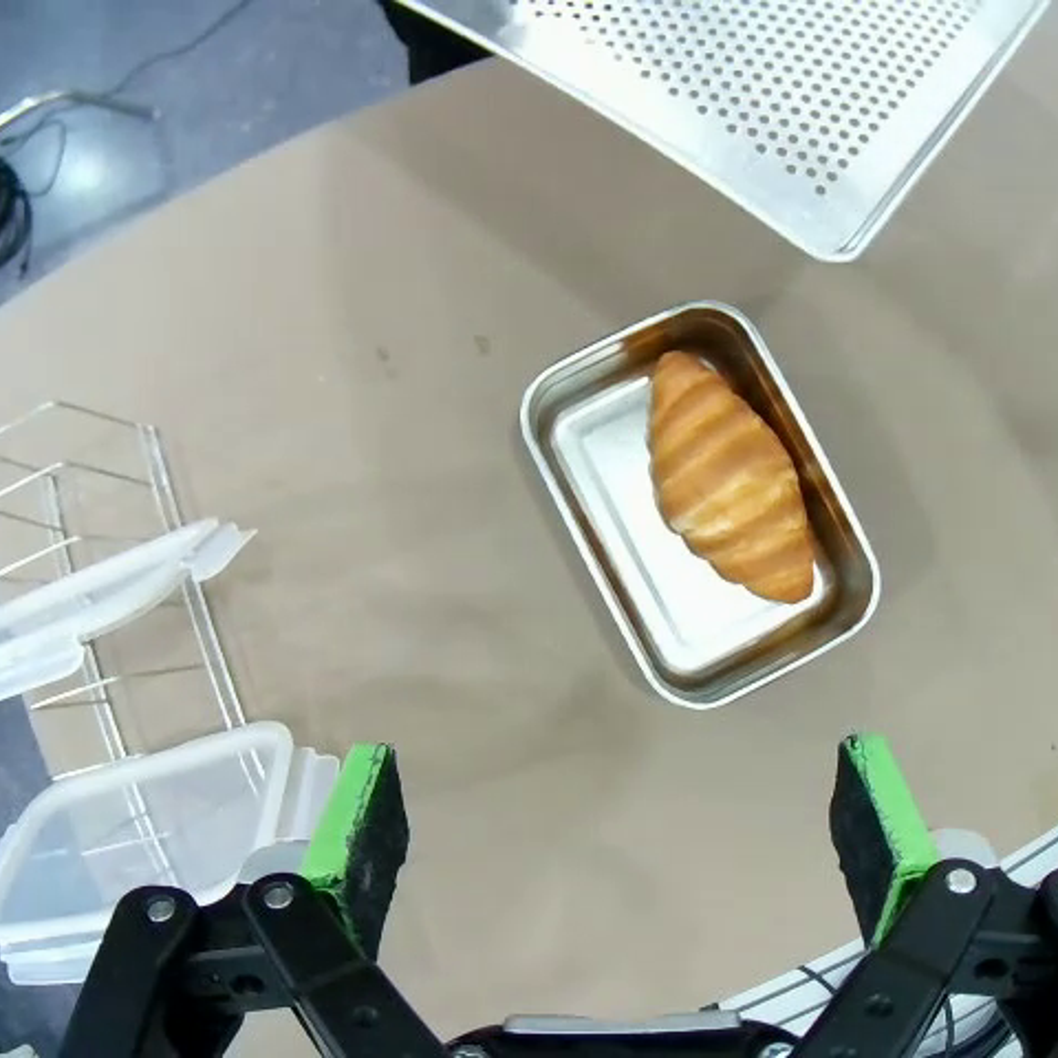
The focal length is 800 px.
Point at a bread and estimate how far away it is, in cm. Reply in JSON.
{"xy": [721, 468], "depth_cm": 39.0}
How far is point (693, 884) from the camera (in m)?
0.42
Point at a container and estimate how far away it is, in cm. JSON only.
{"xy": [708, 640], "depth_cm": 42.7}
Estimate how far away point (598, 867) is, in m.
0.42
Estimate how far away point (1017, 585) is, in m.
0.43
